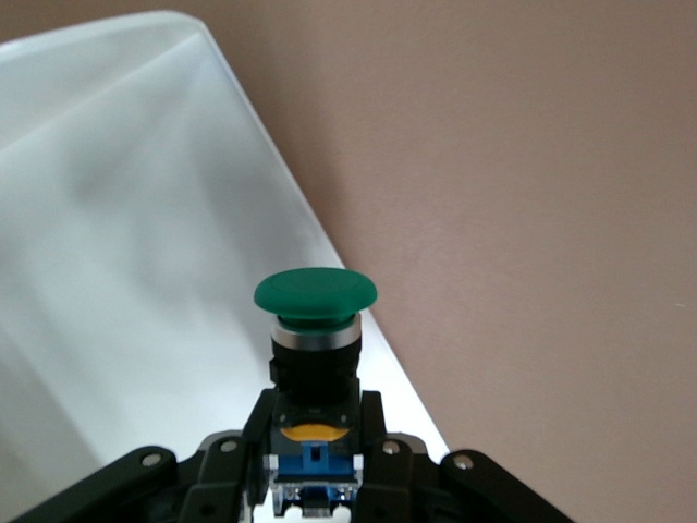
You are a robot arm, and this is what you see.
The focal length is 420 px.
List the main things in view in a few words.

push button, black gripper, white panel, brownish wall

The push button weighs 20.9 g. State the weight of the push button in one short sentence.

The push button weighs 20.9 g.

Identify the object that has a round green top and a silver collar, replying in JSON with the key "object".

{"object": "push button"}

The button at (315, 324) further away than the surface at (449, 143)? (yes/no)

no

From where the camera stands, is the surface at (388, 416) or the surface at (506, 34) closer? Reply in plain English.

The surface at (506, 34), by the look of it.

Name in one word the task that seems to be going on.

Grasping

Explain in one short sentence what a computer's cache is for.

A cache keeps frequently used data close at hand so it can be accessed faster.

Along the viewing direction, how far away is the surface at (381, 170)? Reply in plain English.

It's about 10.5 inches away.

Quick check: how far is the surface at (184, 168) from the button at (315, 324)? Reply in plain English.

Roughly 6.8 inches in a straight line.

